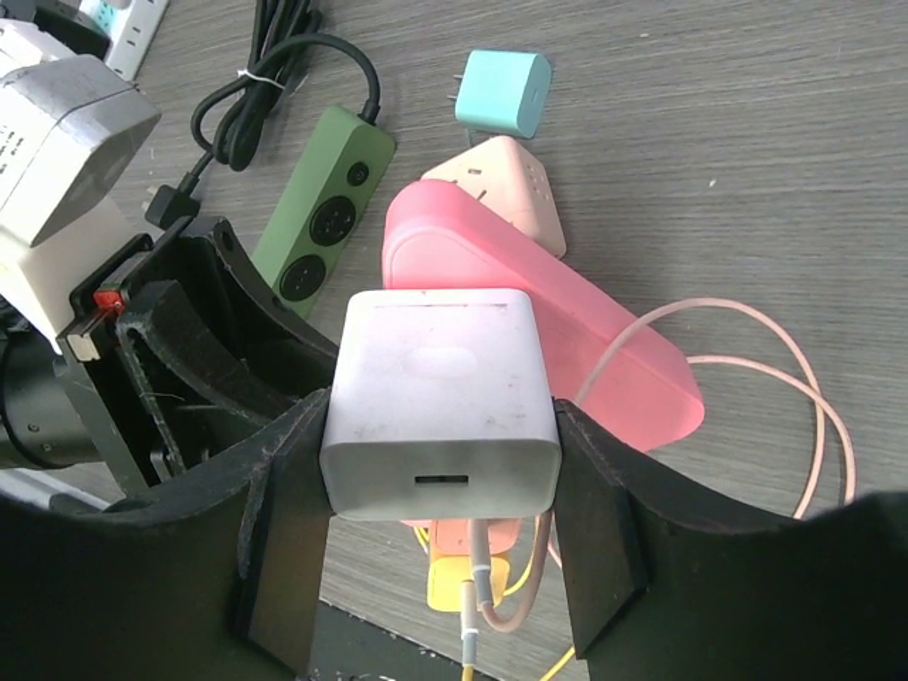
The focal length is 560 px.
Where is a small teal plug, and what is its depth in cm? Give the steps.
Position in the image: (502, 92)
Opposite edges: (461, 82), (546, 99)
Apparent span = √((546 − 461)² + (99 − 82)²) = 87 px
Physical span ≈ 4.9 cm
Distance = focal length × physical span ÷ apparent span = 560 × 4.9 ÷ 87 = 31.5 cm
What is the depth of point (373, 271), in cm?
37.8
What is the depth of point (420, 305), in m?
0.15
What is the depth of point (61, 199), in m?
0.14
